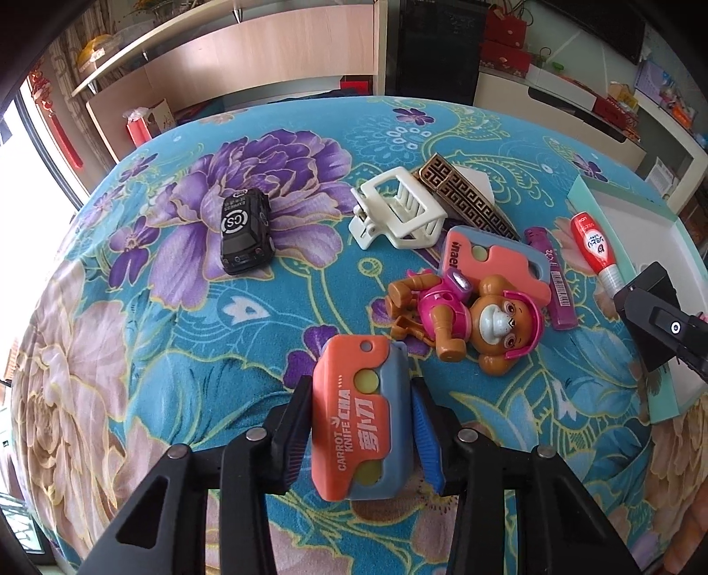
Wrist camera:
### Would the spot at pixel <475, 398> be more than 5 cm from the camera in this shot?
yep

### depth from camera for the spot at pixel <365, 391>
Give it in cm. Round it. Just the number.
10

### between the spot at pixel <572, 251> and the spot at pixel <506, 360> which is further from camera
spot at pixel <572, 251>

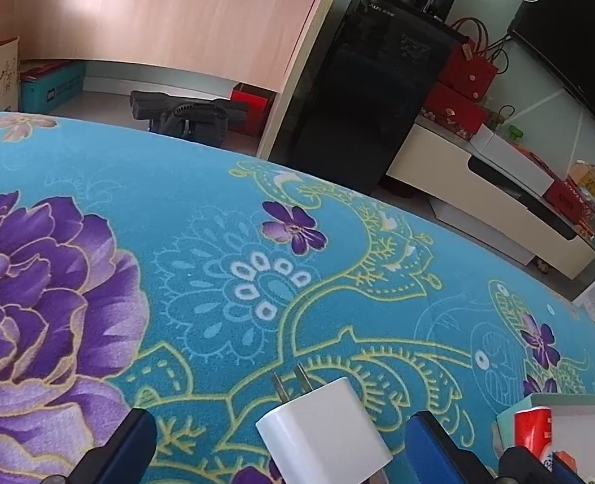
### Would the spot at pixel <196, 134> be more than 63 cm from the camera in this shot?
yep

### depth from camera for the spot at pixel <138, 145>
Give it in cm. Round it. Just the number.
25

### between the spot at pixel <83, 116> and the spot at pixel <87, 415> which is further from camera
spot at pixel <83, 116>

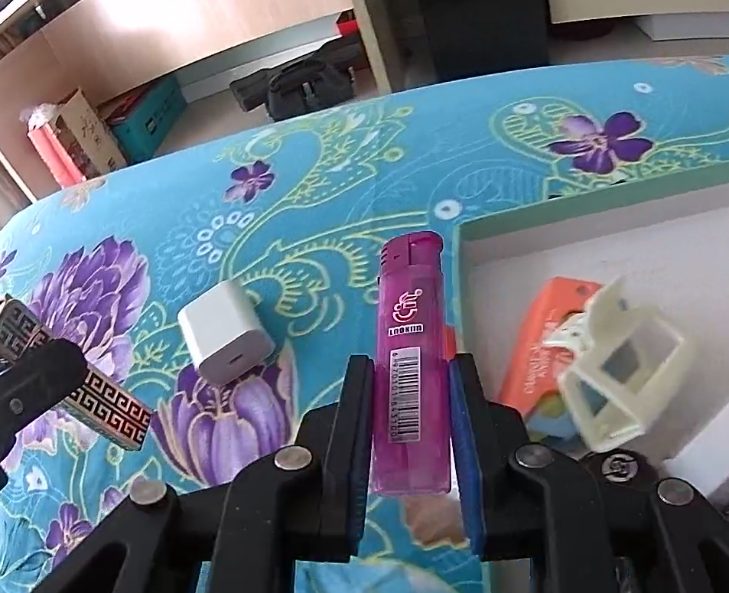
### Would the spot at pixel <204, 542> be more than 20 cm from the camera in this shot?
nope

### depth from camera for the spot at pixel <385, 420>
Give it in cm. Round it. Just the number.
11

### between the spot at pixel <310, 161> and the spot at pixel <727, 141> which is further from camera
spot at pixel <310, 161>

